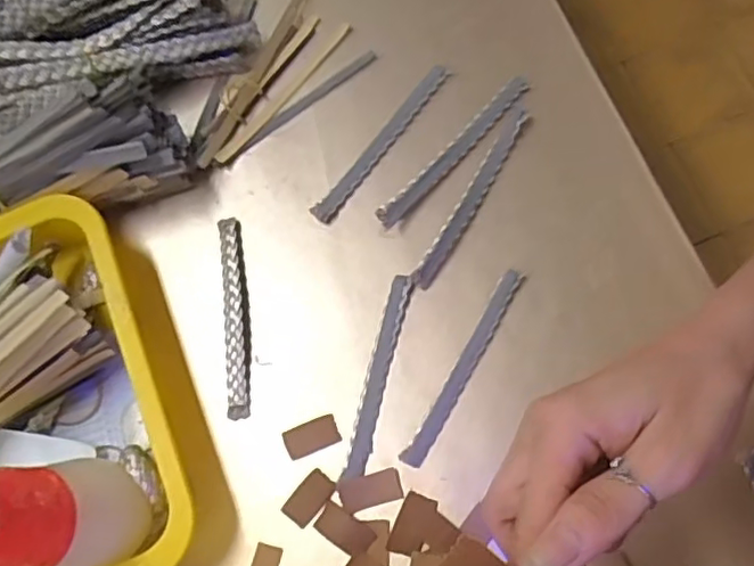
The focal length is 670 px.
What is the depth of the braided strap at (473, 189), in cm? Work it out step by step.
Edges: (526, 110), (417, 288)
Real size ≈ 14.1 cm
Size in pixels = √((526 − 417)² + (288 − 110)²) = 209 px
Depth = focal length × real size / size in pixels = 670 × 14.1 / 209 = 45.2 cm
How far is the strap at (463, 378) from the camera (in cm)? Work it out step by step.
Edges: (519, 272), (408, 465)
Real size ≈ 14.2 cm
Size in pixels = √((519 − 408)² + (465 − 272)²) = 223 px
Depth = focal length × real size / size in pixels = 670 × 14.2 / 223 = 42.7 cm
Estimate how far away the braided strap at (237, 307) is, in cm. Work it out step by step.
Edges: (232, 217), (241, 420)
Real size ≈ 13.5 cm
Size in pixels = √((241 − 232)² + (420 − 217)²) = 203 px
Depth = focal length × real size / size in pixels = 670 × 13.5 / 203 = 44.6 cm
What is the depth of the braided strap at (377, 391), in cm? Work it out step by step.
Edges: (404, 275), (352, 479)
Real size ≈ 13.4 cm
Size in pixels = √((404 − 352)² + (479 − 275)²) = 211 px
Depth = focal length × real size / size in pixels = 670 × 13.4 / 211 = 42.5 cm
